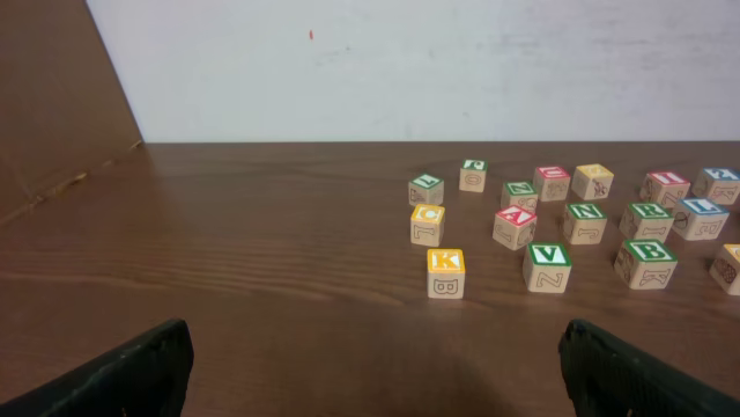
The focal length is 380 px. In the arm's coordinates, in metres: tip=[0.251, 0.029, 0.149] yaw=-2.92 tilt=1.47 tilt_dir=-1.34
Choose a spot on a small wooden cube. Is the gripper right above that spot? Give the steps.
Small wooden cube: at (645, 262)
Spot straight below the gripper: below the image
Gap right in the image ≈ 0.214 m
Gap up in the image ≈ 0.170 m
Image right, in the arm's axes = (cos(yaw), sin(yaw)) = (cos(-2.92), sin(-2.92)) = (-0.976, -0.220)
Image up, in the arm's axes = (-sin(yaw), cos(yaw)) = (0.220, -0.976)
Move = gap right * image right + gap up * image up = 0.214 * (-0.976, -0.220) + 0.170 * (0.220, -0.976) = (-0.171, -0.213) m
Goal = tip + move = (0.251, 0.029) + (-0.171, -0.213) = (0.080, -0.184) m
Length of the move = sqrt((-0.171)^2 + (-0.213)^2) = 0.273 m
Lined up (within 0.02 m)? 0.273 >= 0.02, so no
